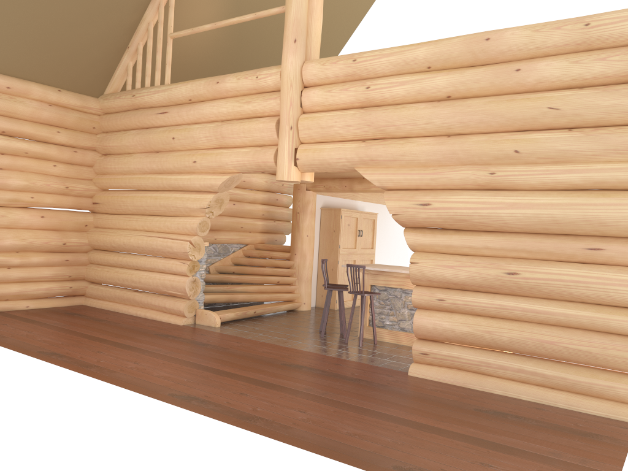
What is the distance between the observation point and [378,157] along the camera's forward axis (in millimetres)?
7639

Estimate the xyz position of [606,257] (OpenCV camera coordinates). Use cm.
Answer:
(326, 25, 606)

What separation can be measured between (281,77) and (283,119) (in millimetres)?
681

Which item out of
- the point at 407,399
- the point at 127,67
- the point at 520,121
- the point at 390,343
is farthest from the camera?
the point at 127,67

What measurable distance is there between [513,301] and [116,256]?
7.84m

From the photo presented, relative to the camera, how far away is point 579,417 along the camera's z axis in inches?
228

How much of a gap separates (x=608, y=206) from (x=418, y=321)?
2656 millimetres

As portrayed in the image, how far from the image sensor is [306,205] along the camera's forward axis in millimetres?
12496

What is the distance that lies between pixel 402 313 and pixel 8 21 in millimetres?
8449

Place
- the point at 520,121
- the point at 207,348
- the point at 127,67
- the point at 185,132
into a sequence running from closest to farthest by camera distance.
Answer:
the point at 520,121 → the point at 207,348 → the point at 185,132 → the point at 127,67

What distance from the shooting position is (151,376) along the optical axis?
6.46 m

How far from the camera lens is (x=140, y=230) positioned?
10830 millimetres

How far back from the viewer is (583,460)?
183 inches

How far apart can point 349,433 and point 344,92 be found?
499cm

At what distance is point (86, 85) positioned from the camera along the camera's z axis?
36.7ft

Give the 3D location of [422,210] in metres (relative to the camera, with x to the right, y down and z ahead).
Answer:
(1.43, -0.34, 7.17)

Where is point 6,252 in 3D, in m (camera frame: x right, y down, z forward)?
(-5.80, 0.33, 10.26)

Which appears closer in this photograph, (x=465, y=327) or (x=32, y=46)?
(x=465, y=327)

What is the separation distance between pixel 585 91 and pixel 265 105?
188 inches

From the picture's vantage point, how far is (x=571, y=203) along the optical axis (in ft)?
20.2

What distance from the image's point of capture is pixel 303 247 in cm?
1251

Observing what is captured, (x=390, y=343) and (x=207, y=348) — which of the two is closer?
(x=207, y=348)

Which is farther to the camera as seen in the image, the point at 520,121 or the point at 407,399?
the point at 520,121
